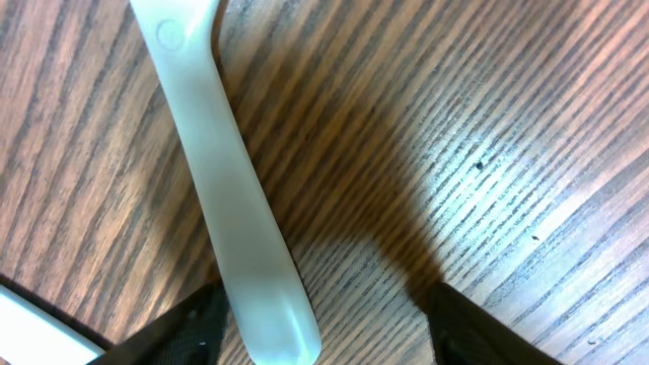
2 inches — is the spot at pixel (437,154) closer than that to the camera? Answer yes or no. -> No.
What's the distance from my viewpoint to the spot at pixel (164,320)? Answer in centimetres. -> 6.9 centimetres.
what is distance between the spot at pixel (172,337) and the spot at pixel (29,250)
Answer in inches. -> 2.2 inches.
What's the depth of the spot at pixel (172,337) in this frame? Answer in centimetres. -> 6.6 centimetres.
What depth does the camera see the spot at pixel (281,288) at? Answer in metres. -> 0.083 metres.
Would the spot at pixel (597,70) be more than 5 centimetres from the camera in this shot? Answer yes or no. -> Yes.
